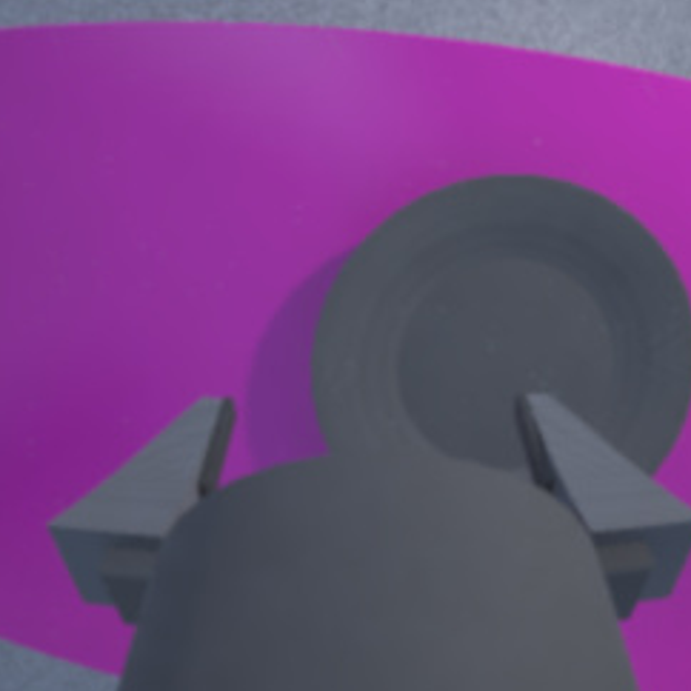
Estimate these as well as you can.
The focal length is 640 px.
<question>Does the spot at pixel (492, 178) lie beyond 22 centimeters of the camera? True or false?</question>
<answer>True.</answer>
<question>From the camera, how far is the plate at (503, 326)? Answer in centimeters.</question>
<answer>38.5 centimeters.</answer>
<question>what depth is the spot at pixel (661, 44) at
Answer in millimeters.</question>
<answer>1078 millimeters.</answer>
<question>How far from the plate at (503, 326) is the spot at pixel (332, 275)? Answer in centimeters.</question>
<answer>10.9 centimeters.</answer>
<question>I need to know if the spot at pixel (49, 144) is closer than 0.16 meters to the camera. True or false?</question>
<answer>False.</answer>
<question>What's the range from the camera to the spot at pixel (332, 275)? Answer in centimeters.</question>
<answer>39.2 centimeters.</answer>
